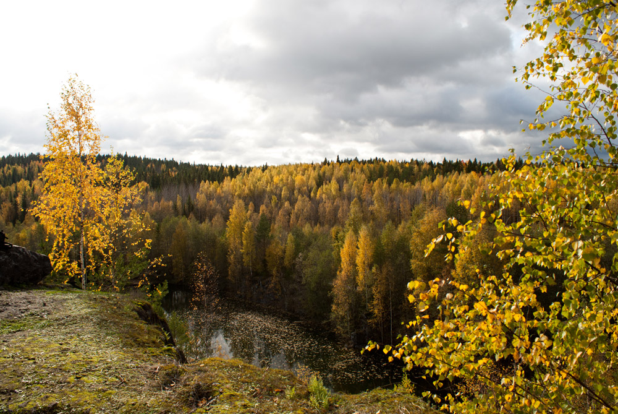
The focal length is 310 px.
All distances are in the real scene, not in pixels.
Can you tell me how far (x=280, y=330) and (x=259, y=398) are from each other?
30.1 m

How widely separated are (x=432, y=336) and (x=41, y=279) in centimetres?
1456

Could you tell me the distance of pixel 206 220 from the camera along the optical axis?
6625cm

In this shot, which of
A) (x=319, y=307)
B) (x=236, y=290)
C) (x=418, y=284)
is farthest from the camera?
(x=236, y=290)

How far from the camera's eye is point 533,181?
3990mm

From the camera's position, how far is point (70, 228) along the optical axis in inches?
489

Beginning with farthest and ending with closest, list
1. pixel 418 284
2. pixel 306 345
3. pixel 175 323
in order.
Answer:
pixel 306 345, pixel 175 323, pixel 418 284

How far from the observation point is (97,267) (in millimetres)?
24281

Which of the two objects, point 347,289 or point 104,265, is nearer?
point 104,265

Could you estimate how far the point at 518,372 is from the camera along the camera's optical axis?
12.7 feet

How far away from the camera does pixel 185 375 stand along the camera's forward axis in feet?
20.5

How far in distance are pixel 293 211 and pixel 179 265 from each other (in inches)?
1207

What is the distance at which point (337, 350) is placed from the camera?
30.1 m

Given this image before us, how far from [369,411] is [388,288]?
26684 millimetres

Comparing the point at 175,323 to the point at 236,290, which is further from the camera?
the point at 236,290

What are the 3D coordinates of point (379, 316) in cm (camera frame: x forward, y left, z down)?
(3019, -676, 1054)

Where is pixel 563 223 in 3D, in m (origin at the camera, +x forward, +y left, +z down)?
(4.06, -3.31, 0.21)

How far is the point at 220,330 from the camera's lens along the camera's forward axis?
32.3 m

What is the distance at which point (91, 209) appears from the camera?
42.6 ft

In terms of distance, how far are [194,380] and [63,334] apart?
4161 millimetres

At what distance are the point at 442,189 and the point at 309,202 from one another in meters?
31.8

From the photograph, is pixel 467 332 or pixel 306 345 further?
pixel 306 345

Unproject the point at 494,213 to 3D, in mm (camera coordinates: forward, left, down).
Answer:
(3980, -2360, 86)
